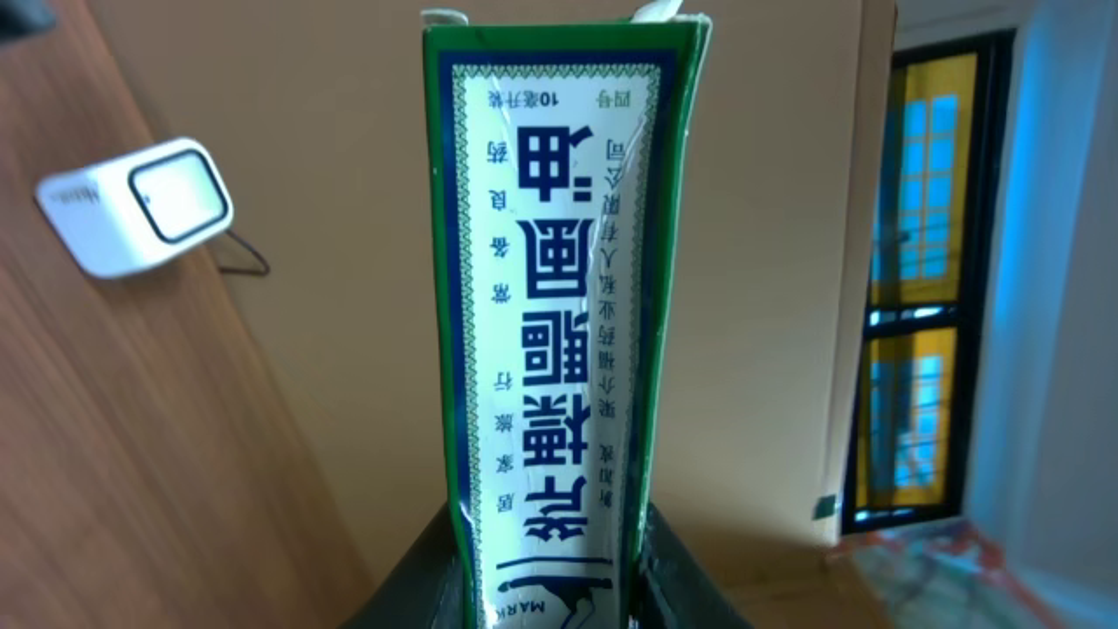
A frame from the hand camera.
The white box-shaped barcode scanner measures 4 in across.
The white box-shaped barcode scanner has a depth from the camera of 19 in.
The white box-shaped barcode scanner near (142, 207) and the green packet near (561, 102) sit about 22 in from each other.
